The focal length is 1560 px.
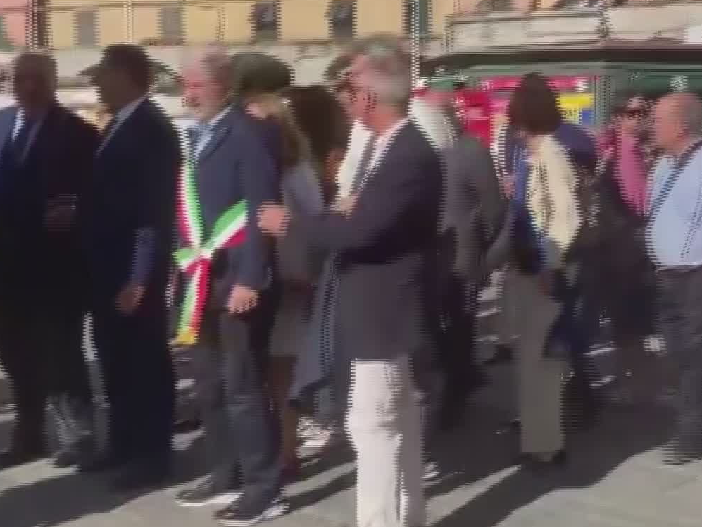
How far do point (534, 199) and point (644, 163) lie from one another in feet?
4.93

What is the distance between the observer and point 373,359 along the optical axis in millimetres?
4331

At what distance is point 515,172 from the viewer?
5.85 metres

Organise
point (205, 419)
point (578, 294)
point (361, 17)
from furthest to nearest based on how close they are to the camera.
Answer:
point (578, 294) > point (205, 419) > point (361, 17)

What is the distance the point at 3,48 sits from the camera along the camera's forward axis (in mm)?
4742

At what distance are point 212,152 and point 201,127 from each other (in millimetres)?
139

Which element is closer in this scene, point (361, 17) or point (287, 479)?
point (361, 17)

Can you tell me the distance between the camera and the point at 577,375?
21.1 ft

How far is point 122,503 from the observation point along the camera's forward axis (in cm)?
531

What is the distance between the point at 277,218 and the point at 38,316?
1.50 metres

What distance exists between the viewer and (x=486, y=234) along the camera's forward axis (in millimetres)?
5078

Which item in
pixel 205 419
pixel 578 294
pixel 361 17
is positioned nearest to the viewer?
pixel 361 17

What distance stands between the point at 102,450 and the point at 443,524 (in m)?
1.53

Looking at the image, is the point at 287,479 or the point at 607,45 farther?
the point at 287,479

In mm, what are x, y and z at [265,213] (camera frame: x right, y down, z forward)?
(-249, -148, 4591)

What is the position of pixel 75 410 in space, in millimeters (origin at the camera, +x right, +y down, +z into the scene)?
(-1004, 536, 5799)

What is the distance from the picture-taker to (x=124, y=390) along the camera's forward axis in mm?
5531

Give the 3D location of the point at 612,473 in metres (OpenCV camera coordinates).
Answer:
(0.95, 0.76, 5.63)

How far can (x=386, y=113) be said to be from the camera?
4.33 meters

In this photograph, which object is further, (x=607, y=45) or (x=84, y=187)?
(x=84, y=187)

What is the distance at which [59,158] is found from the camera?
5.40 meters

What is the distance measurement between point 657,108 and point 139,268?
191 centimetres

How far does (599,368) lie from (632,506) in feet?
8.23
